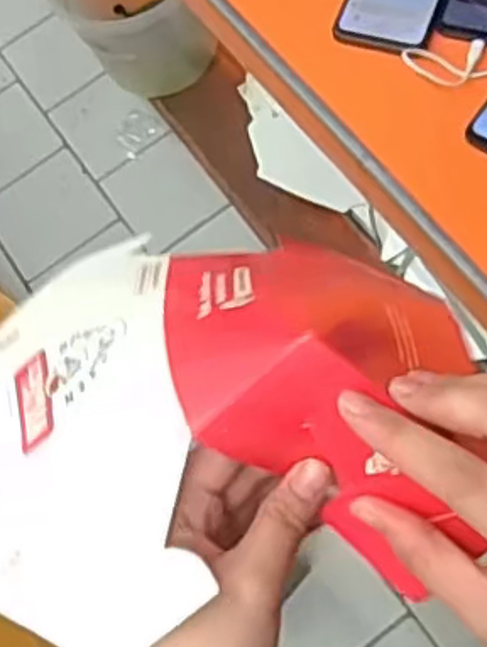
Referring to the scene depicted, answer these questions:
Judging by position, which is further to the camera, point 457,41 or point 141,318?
point 457,41

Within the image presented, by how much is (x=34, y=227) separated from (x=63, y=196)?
0.263 ft

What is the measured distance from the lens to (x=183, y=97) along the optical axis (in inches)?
58.73

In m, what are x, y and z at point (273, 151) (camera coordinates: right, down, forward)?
(0.043, -0.253, 1.365)

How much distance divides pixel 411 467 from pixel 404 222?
42.2cm

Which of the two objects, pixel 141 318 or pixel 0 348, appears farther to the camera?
pixel 0 348

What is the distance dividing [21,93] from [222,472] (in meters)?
1.56

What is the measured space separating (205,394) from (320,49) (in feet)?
1.53

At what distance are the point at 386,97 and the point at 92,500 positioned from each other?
0.46 meters

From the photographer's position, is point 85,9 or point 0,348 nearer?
point 0,348

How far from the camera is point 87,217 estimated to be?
1707 millimetres

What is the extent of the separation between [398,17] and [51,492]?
0.52m

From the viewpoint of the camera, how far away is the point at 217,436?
351 mm

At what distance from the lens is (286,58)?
749 mm

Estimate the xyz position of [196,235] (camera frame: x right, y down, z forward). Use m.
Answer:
(-0.075, -0.144, 1.520)

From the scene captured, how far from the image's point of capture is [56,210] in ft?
5.62

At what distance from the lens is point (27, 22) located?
5.944ft

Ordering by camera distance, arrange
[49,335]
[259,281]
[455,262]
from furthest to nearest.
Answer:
[455,262] → [49,335] → [259,281]

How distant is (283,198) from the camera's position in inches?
53.09

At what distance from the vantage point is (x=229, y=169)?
1.45 meters

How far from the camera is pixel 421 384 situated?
0.34 metres

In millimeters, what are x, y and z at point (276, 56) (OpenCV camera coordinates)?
(27, -218, 753)

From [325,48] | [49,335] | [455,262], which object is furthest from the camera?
[325,48]
